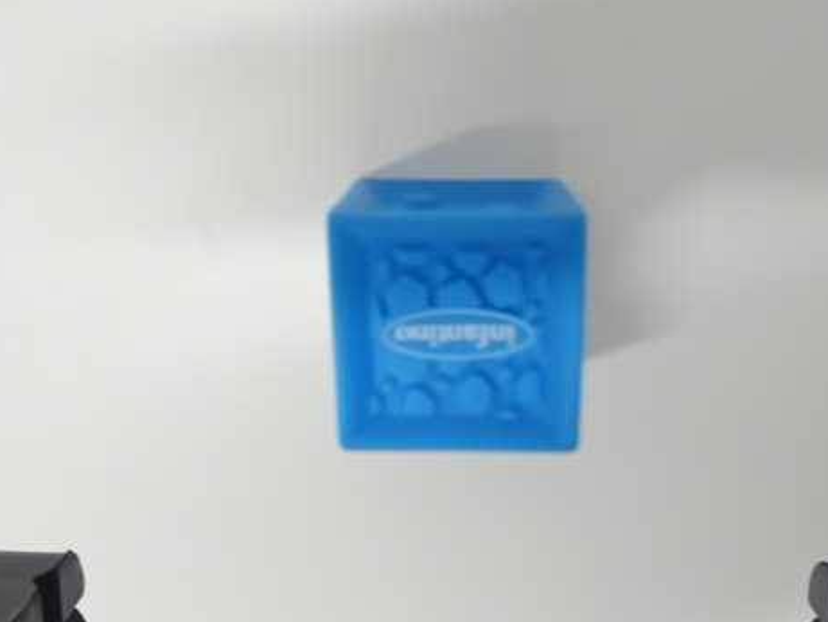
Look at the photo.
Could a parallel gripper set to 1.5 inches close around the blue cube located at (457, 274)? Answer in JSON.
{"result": false}
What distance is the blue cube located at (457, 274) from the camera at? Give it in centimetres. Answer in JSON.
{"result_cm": 19.1}
